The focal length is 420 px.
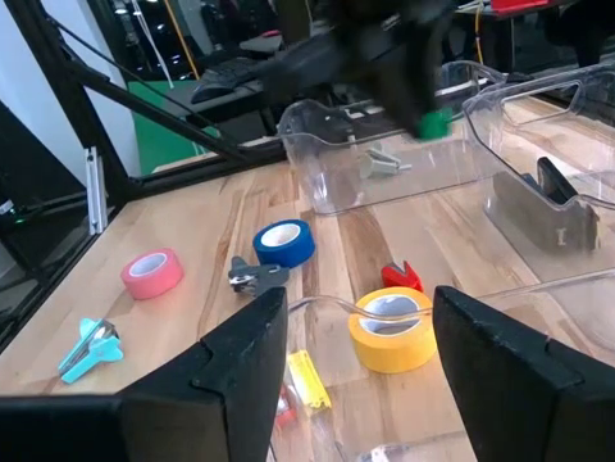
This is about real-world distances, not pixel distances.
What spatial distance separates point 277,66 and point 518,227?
26.2 cm

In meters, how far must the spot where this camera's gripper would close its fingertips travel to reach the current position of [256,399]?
0.042

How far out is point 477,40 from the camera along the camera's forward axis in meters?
2.588

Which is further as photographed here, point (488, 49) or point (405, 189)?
point (488, 49)

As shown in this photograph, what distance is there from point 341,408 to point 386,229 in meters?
0.218

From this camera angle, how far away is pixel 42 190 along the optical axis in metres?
2.847

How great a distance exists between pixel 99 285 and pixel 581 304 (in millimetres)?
493

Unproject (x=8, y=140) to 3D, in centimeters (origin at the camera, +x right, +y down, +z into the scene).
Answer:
(-185.9, -56.1, 265.5)

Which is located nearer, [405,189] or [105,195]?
[405,189]

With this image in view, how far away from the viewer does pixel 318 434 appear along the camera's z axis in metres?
0.249

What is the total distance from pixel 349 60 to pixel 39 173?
10.426 feet

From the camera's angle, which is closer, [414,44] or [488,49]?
[414,44]

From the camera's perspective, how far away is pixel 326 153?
0.454 m

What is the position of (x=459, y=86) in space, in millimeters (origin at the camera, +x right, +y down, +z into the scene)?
(194, -183, 519)

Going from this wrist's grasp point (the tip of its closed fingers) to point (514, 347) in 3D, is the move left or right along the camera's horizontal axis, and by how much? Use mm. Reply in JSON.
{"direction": "right", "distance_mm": 20}

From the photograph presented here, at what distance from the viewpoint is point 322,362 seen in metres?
0.298

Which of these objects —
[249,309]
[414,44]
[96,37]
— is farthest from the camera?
[96,37]

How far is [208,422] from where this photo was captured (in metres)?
0.054

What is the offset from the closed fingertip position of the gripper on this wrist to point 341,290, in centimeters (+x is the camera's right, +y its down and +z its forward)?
(1.4, 3.3, 25.6)

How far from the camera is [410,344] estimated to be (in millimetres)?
263

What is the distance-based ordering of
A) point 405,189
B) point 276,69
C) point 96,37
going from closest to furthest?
point 276,69, point 405,189, point 96,37

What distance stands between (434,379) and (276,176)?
464 millimetres

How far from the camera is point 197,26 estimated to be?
11.084ft

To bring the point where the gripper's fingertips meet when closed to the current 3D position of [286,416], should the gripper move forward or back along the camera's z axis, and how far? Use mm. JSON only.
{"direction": "forward", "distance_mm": 151}

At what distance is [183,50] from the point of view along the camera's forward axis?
11.418 ft

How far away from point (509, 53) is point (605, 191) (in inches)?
109.04

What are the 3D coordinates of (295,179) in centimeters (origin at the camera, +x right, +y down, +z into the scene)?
(-1.8, -7.9, 63.7)
